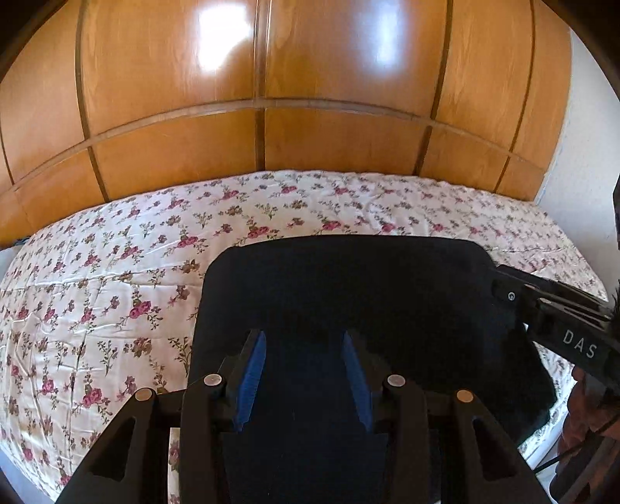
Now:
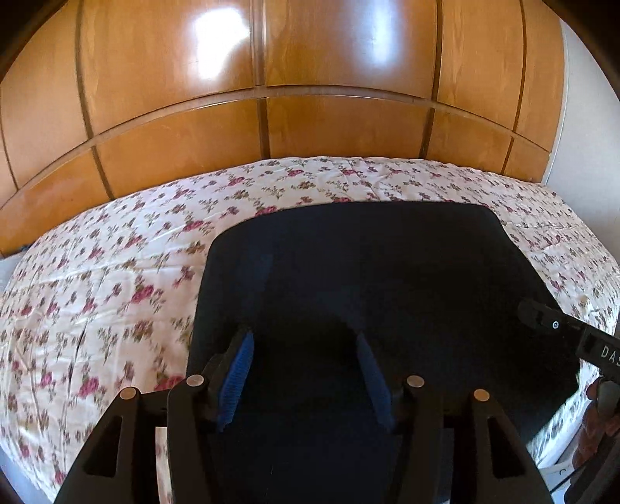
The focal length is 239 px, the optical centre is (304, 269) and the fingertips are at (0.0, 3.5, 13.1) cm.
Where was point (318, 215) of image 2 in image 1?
[310, 246]
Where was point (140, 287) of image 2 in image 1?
[137, 302]
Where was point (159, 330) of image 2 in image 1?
[158, 348]
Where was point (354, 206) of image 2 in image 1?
[345, 240]
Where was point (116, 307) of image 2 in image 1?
[115, 320]
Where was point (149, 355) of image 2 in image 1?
[149, 371]
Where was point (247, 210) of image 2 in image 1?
[240, 229]
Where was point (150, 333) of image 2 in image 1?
[150, 350]
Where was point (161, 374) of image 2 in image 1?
[161, 390]
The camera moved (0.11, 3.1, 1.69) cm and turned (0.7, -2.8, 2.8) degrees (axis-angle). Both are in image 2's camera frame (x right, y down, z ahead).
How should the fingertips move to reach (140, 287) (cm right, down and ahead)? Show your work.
In image 1: (137, 302)
Lens distortion: too large to triangulate
Depth ≈ 22.0 cm
Right of the camera ≈ -18.3 cm
Down from the camera ≈ 2.0 cm
From the fingertips = (right, down, depth) − fingertips = (-18.3, 2.0, 22.0) − (0.0, 3.5, 13.1) = (-18.3, -1.5, 8.9) cm
Between the fingers? no
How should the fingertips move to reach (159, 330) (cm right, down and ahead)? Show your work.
In image 1: (158, 348)
Lens distortion: too large to triangulate
Depth ≈ 18.4 cm
Right of the camera ≈ -13.3 cm
Down from the camera ≈ 5.6 cm
From the fingertips = (right, down, depth) − fingertips = (-13.3, 5.6, 18.4) − (0.0, 3.5, 13.1) = (-13.3, 2.1, 5.3) cm
Between the fingers? no
